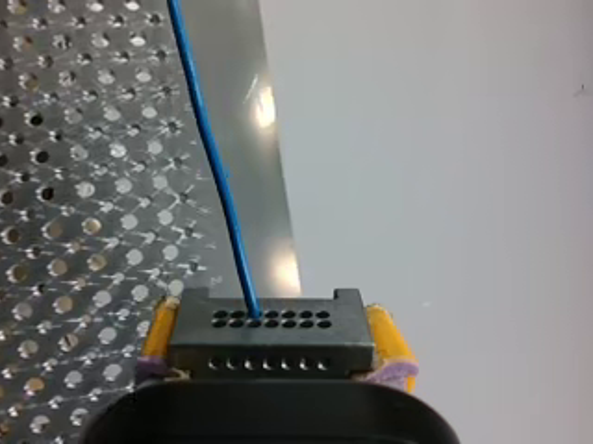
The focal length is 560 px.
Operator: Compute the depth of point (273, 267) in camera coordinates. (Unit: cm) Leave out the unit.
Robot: 32.3
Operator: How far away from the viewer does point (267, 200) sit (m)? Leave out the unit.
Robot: 0.324
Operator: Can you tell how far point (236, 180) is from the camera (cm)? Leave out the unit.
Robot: 32.0
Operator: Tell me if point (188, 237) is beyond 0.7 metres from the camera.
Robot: nope
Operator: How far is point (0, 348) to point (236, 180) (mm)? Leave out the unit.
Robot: 153
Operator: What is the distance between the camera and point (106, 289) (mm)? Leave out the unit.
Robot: 296
